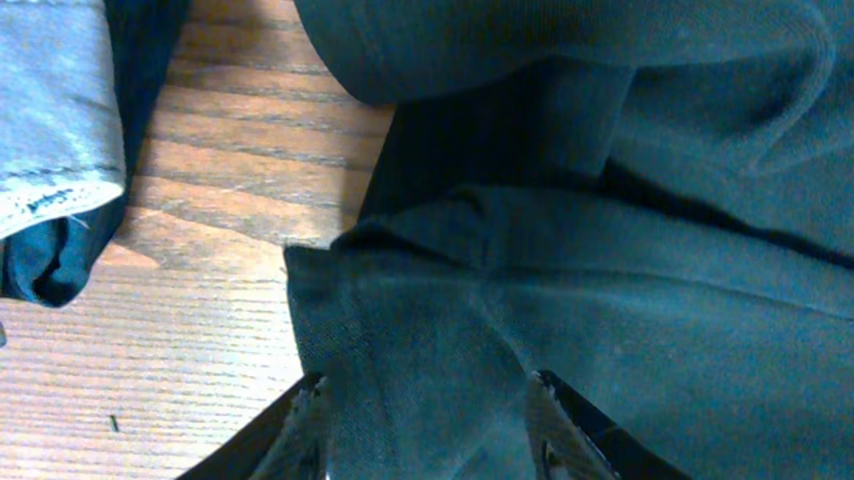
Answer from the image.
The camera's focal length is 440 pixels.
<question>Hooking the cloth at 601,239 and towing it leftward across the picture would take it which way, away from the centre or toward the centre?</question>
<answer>toward the centre</answer>
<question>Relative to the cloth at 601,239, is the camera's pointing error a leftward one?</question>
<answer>yes</answer>
